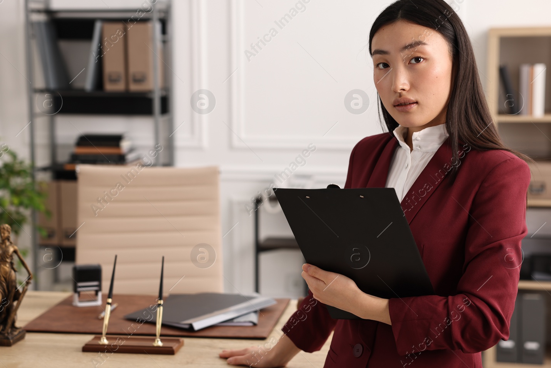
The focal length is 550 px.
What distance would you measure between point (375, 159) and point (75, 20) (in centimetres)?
269

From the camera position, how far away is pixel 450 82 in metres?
1.07

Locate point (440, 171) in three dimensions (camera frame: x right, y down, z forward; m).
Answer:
(0.32, -0.02, 1.05)

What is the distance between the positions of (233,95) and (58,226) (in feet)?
4.34

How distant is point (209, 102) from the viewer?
133 inches

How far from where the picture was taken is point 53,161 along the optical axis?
11.5 feet

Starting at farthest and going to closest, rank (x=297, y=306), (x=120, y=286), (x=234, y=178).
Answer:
1. (x=234, y=178)
2. (x=120, y=286)
3. (x=297, y=306)

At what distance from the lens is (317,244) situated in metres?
1.05

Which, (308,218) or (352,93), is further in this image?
(352,93)

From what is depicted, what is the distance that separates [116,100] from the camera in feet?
11.2

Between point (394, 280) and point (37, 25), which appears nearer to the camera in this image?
point (394, 280)

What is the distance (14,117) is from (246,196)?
1581mm

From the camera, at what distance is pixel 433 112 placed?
1.07 metres

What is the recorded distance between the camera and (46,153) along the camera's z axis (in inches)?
139

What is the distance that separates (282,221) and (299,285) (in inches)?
16.3

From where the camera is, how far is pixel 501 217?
0.95 meters

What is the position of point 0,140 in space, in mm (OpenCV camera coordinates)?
(-1767, -280, 3527)

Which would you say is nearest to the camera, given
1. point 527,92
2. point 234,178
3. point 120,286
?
point 120,286

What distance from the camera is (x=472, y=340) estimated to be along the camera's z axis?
953mm

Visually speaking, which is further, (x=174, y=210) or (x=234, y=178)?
(x=234, y=178)

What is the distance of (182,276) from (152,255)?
5.7 inches

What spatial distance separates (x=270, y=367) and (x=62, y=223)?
241 centimetres

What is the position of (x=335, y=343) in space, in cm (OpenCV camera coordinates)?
(13, 35, 118)
